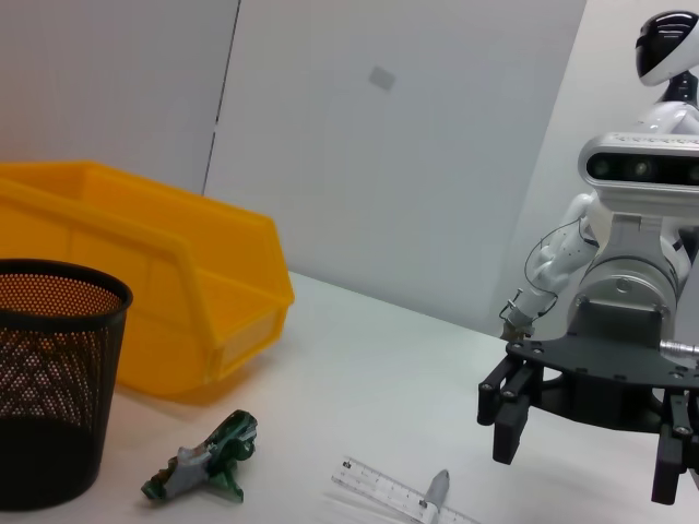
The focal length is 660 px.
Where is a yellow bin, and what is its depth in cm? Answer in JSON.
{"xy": [165, 295], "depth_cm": 44.8}
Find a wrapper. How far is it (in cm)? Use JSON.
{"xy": [201, 473], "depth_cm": 37.7}
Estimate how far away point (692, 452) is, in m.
0.297
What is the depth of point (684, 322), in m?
1.972
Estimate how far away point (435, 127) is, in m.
0.826
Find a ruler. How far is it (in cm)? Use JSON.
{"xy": [389, 491], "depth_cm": 42.3}
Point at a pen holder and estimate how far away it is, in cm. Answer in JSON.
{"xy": [49, 394], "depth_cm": 32.2}
